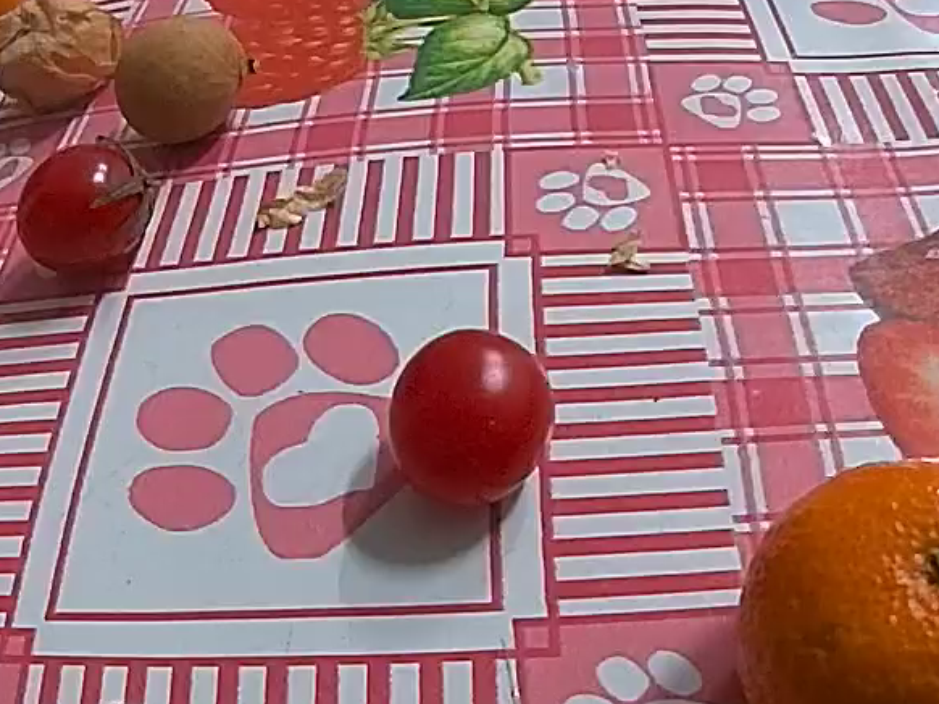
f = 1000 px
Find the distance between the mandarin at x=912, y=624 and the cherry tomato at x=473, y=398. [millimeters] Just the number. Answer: 61
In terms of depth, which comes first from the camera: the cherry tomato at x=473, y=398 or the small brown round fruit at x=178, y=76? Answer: cherry tomato
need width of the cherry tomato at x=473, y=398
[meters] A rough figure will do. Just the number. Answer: 0.02
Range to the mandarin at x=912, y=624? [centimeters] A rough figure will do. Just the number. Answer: 9
